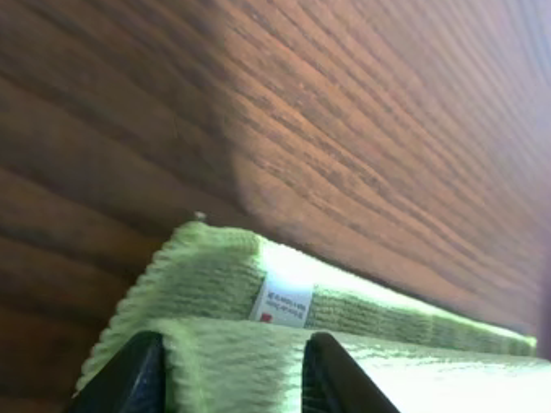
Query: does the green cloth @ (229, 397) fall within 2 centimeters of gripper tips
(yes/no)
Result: yes
